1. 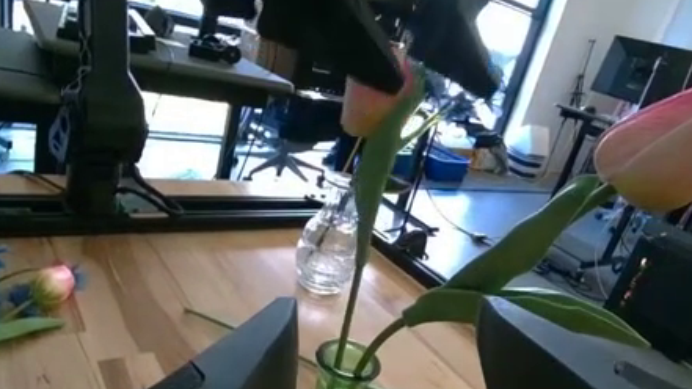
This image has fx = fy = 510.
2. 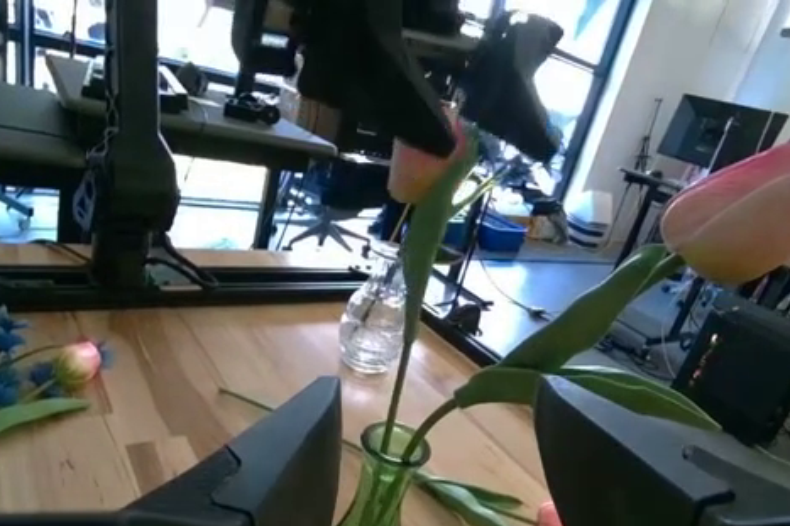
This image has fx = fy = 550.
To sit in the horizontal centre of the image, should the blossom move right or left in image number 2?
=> Left.
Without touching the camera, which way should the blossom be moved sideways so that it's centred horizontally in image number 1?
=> Left.
